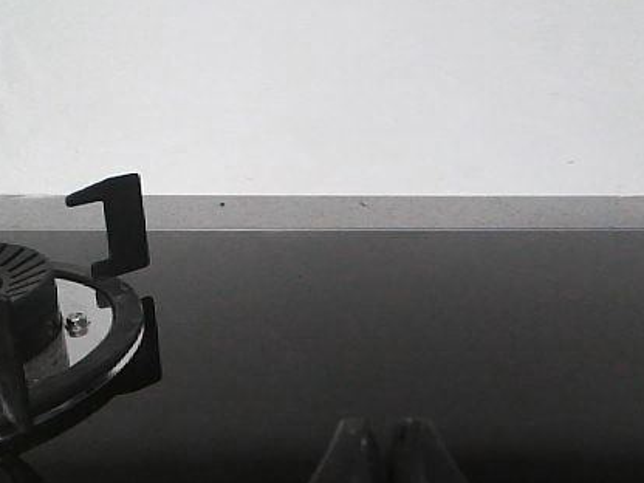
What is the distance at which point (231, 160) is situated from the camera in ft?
1.867

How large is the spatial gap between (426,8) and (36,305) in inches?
13.04

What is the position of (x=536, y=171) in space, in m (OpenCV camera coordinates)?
(0.160, -0.053, 0.560)

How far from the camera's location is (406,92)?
0.545m

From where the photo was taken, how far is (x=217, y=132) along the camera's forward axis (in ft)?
1.844

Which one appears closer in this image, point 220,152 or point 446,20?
point 446,20

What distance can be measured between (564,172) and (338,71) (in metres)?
0.183

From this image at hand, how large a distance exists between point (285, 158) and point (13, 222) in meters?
0.187

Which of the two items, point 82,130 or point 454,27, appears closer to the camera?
point 454,27

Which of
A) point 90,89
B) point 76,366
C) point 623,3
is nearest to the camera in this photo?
point 76,366

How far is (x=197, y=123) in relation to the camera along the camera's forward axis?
56.1 cm

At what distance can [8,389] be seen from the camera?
27.3cm

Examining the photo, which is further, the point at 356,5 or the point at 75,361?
the point at 356,5

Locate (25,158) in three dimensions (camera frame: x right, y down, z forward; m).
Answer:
(-0.213, -0.059, 0.577)

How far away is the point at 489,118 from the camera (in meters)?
0.549

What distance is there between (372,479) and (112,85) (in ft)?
1.661

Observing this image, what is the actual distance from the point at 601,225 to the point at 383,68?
18.6 cm

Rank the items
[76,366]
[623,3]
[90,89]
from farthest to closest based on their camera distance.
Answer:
[90,89] → [623,3] → [76,366]

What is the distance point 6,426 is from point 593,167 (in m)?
0.433

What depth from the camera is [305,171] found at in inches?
22.42

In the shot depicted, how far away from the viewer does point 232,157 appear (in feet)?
1.864

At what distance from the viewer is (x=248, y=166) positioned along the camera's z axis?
1.871ft

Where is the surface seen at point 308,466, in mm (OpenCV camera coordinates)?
(-4, 78, 266)
